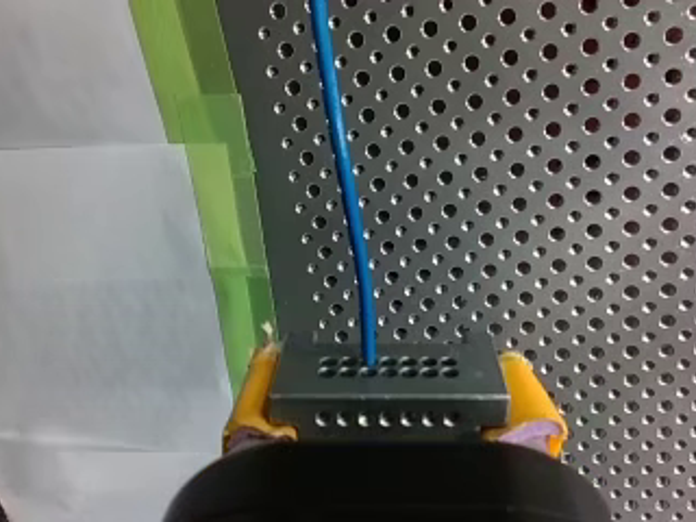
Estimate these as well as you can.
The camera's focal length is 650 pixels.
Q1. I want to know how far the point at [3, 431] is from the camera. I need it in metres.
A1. It's about 0.569 m away.

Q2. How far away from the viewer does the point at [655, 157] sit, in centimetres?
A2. The point at [655, 157] sits about 34.8 cm away.

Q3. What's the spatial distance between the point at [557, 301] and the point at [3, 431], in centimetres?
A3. Best guess: 47.1 cm.

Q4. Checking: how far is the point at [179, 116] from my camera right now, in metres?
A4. It's about 0.397 m away.

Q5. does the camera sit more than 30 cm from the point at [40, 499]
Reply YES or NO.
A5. YES

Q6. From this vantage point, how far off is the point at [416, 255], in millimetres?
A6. Looks like 399 mm.

